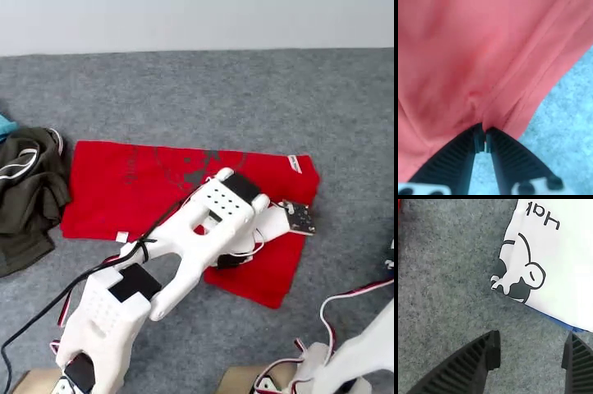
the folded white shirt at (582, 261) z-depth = 25.2 centimeters.
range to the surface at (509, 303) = 28.9 centimeters.
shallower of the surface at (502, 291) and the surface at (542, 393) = The surface at (502, 291).
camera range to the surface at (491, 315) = 28.4 centimeters.
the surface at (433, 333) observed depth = 27.3 centimeters.
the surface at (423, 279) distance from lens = 27.2 centimeters.
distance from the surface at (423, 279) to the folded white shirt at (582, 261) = 17.1 centimeters.
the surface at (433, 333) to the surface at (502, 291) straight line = 9.4 centimeters.
